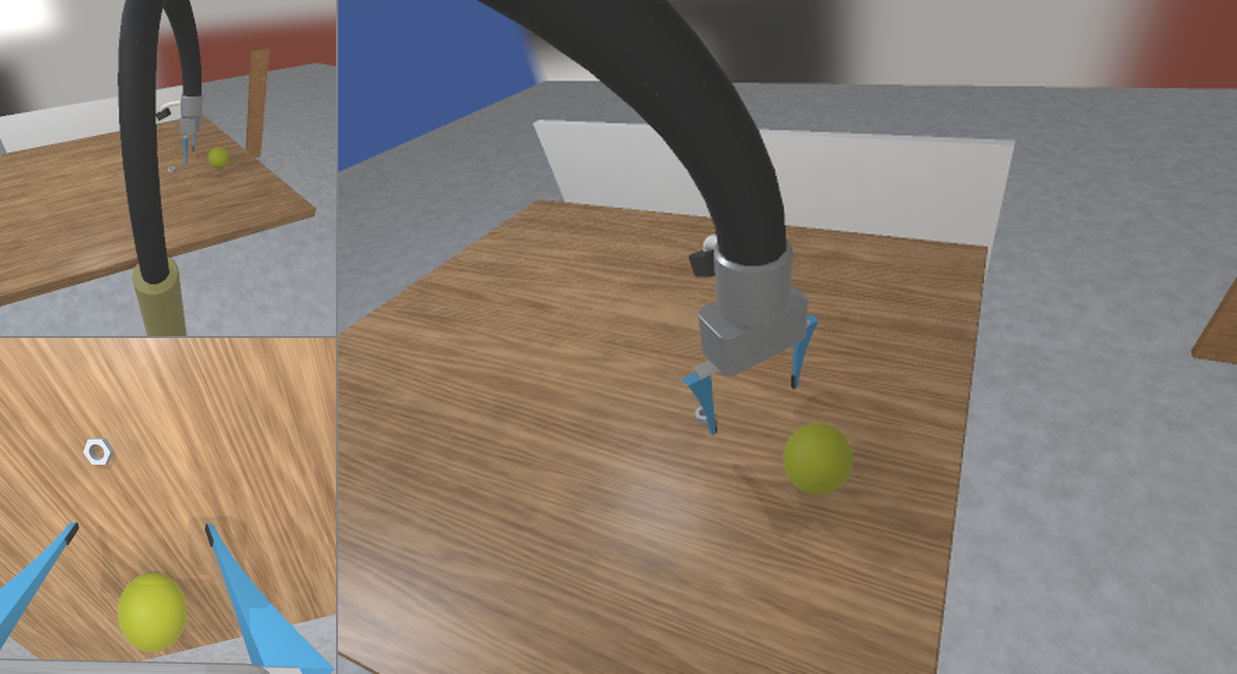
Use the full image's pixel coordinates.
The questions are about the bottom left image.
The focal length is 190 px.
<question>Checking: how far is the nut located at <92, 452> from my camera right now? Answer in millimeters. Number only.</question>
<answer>148</answer>
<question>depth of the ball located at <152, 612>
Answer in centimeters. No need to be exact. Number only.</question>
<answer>15</answer>
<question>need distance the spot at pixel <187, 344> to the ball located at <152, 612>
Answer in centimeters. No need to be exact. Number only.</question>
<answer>20</answer>
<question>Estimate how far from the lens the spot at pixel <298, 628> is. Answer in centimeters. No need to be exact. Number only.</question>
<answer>158</answer>
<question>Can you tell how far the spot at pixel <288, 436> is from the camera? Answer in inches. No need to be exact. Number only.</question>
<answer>6</answer>
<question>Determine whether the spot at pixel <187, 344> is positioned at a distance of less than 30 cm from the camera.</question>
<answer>Yes</answer>
